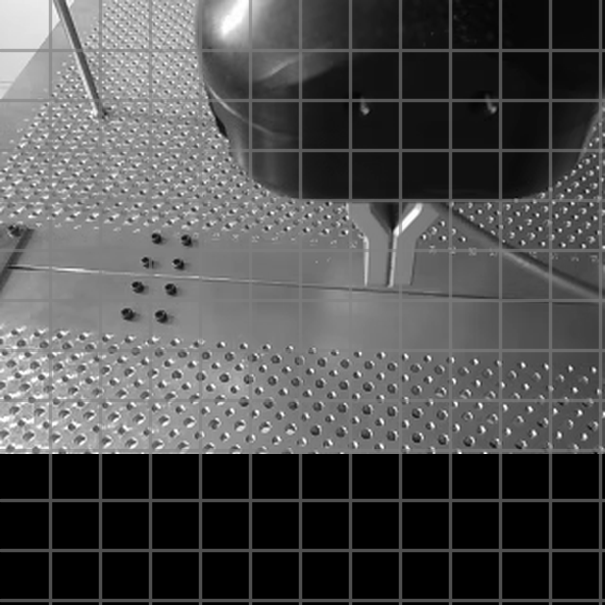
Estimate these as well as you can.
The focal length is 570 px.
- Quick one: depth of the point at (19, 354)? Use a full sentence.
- The camera sees the point at (19, 354) at a depth of 50.7 cm.
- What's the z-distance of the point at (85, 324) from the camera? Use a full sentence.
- The range from the camera to the point at (85, 324) is 52.5 cm.
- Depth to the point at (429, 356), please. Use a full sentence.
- The image puts the point at (429, 356) at a depth of 48.8 cm.
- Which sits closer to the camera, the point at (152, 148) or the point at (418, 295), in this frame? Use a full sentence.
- When the point at (152, 148) and the point at (418, 295) are compared by distance to the camera, the closer is the point at (418, 295).
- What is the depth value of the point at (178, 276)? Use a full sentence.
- The point at (178, 276) sits 55.6 cm from the camera.
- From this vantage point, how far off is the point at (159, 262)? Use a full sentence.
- Relative to the camera, the point at (159, 262) sits at a depth of 57.0 cm.
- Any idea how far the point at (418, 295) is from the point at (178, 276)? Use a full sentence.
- The 3D distance between the point at (418, 295) and the point at (178, 276) comes to 22.8 cm.
